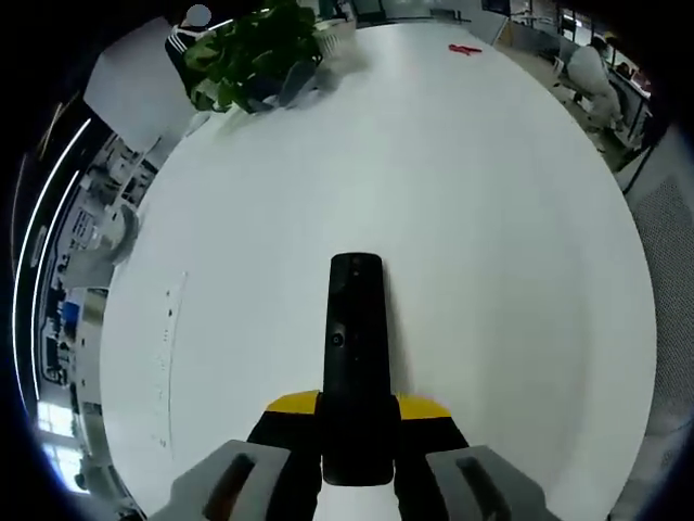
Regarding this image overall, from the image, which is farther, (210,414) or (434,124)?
(434,124)

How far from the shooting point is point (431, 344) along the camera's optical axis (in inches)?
5.77

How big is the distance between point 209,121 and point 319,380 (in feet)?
2.44

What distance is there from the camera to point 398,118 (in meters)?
0.23

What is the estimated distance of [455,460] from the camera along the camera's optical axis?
50 millimetres

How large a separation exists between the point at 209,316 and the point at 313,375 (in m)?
0.14

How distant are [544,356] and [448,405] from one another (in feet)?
0.27

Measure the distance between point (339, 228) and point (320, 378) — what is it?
124 millimetres

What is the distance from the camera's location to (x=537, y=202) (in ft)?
0.50

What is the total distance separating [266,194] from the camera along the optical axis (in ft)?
0.79

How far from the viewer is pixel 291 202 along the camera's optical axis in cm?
22.3

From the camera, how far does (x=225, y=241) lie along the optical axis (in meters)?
0.24

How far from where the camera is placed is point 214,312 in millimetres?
208

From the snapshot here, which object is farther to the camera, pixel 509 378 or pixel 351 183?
pixel 351 183

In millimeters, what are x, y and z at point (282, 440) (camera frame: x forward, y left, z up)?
(63, 27, -59)

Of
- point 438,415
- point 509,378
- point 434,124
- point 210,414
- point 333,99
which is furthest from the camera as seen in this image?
point 333,99

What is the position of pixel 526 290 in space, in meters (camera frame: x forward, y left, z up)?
(0.137, -0.125, -0.011)
